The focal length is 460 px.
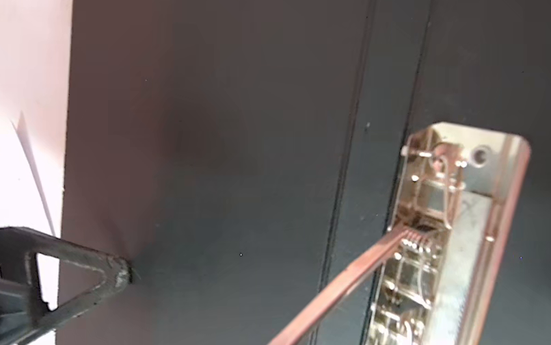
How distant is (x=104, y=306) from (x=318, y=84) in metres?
0.21

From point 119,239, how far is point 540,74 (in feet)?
0.76

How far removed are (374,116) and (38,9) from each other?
310 mm

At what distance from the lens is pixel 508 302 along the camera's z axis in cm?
12.6

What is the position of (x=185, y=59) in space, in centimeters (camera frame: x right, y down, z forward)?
(-4.3, -5.0, 22.7)

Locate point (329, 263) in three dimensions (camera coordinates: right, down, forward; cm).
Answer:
(2.0, 3.2, 16.7)

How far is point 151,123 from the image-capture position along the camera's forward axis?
9.80 inches

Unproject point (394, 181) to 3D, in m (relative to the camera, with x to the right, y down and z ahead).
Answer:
(0.039, 0.004, 0.151)

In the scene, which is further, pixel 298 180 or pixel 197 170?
pixel 197 170

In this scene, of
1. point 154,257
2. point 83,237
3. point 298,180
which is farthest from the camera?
point 83,237

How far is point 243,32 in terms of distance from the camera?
7.88 inches

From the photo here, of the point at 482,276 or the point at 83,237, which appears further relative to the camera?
the point at 83,237

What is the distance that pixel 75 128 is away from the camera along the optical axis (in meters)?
0.32

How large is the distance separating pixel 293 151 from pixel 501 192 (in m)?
0.08

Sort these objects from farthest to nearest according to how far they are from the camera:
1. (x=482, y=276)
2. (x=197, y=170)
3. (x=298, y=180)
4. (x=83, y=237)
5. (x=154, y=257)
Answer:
(x=83, y=237) > (x=154, y=257) > (x=197, y=170) > (x=298, y=180) > (x=482, y=276)

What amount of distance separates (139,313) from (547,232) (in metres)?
0.21

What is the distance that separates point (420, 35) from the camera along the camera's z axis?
0.14 metres

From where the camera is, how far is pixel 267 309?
18.9cm

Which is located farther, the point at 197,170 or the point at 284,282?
the point at 197,170

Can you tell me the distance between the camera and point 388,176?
0.15 m

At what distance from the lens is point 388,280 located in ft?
0.49

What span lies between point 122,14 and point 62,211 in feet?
0.47

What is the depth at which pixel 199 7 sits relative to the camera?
221 mm
